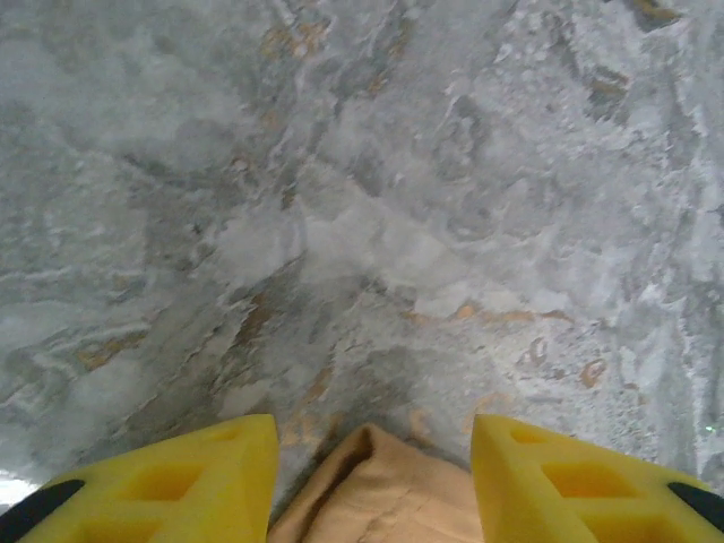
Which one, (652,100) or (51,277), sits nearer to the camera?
(51,277)

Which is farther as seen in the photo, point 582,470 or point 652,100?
point 652,100

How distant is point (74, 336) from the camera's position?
0.080 m

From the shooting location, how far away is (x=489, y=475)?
81 millimetres

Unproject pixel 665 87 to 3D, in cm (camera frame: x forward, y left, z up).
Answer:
(11.0, -7.5, 4.6)

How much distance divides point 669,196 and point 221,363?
12.0cm

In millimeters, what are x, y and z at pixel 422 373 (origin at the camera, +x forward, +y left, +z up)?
(104, -13, -24)

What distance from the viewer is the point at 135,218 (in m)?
0.080

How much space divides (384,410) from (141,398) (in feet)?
0.169

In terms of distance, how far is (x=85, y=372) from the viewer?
0.269 feet

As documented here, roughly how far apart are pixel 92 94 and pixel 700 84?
140mm

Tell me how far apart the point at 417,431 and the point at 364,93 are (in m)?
0.078

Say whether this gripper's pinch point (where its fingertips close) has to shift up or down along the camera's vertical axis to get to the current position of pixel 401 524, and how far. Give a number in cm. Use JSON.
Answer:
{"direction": "down", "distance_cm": 2.5}

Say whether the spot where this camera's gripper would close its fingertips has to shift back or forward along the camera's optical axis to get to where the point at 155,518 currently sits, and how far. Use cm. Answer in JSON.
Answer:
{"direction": "back", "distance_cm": 3.5}

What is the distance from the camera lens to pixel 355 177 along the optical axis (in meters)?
0.091

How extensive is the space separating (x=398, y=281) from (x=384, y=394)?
0.088 feet

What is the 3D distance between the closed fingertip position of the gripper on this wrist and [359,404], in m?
0.010

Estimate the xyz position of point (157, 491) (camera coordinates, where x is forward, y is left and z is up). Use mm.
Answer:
(72, 35, -36)

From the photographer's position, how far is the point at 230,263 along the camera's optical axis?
86 mm

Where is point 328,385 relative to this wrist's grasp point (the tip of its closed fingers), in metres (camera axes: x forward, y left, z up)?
(0.005, 0.010, 0.010)

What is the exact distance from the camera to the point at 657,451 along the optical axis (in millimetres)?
136

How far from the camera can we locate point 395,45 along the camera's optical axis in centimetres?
8.8

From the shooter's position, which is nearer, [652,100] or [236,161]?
[236,161]

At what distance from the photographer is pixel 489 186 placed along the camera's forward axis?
0.100 metres

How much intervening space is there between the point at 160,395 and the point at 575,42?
11.8 cm
